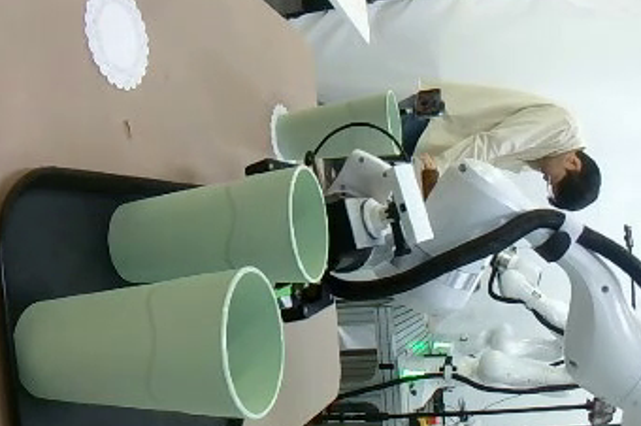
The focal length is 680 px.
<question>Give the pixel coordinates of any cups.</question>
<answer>(163,347)</answer>
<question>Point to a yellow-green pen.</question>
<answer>There isn't a yellow-green pen in this view.</answer>
